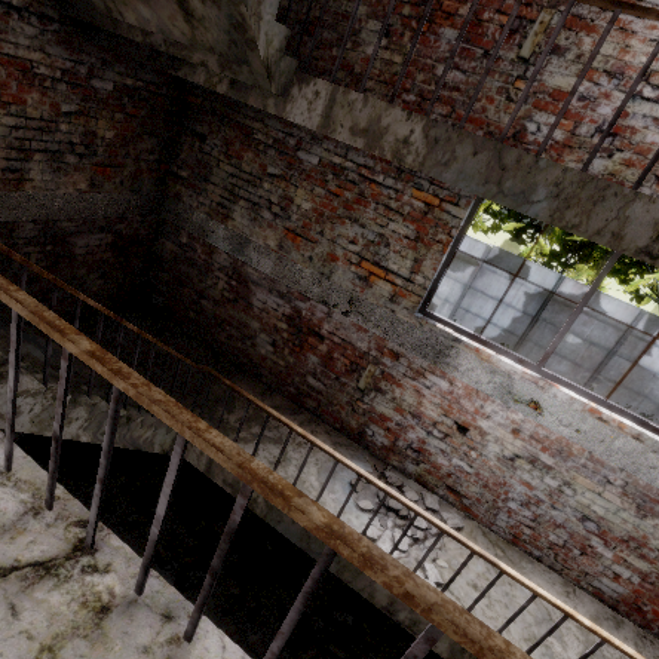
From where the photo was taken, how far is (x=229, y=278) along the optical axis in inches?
242

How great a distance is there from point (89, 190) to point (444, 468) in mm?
5117

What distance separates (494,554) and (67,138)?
6201 millimetres

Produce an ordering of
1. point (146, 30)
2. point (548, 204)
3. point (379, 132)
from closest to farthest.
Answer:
point (548, 204) → point (379, 132) → point (146, 30)

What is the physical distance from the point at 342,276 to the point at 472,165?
8.04ft

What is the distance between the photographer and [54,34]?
4.17 m

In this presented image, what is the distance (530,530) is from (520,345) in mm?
16420

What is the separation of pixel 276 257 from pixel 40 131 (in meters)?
2.74

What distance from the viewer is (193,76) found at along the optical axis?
389 cm

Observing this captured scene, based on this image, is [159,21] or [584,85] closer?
[159,21]

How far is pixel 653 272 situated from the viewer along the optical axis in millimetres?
20870

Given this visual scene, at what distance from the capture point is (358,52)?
4890mm

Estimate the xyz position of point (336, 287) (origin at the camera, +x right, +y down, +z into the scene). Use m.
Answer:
(0.04, -0.47, 5.54)

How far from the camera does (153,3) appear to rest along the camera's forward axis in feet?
11.2

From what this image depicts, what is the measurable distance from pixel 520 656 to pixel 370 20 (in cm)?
522

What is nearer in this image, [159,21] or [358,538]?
[358,538]

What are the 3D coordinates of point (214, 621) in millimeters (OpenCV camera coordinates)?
(-1301, 3272, 5015)

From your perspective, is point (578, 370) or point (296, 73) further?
point (578, 370)

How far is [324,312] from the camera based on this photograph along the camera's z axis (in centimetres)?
568

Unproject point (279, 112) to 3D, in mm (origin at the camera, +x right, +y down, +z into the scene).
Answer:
(-398, -1622, 3651)

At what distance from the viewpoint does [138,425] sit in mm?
3931

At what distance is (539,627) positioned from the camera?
447 cm

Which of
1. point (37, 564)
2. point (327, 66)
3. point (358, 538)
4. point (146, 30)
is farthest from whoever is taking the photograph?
point (327, 66)
